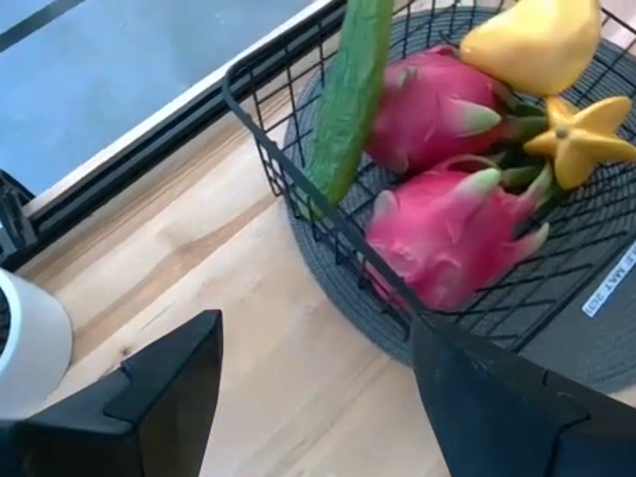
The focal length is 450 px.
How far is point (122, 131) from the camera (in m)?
1.528
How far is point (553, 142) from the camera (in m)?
0.323
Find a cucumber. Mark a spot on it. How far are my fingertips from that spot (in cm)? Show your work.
Where the fingertips would meet: at (326, 334), depth ≈ 11.0 cm
Cucumber: at (354, 78), depth ≈ 29.1 cm
Forward = object depth - fingertip depth = 29.1 - 11.0 = 18.1 cm
Right of the fingertips ≈ 3.5 cm
Down from the fingertips ≈ -13.3 cm
Distance = √(forward² + right² + down²) = √(18.1² + 3.5² + (-13.3)²) = 22.7 cm
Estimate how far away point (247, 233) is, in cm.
37.3
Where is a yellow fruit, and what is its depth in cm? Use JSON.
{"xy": [530, 48], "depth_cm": 32.1}
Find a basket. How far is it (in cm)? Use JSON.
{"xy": [599, 218], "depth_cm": 37.0}
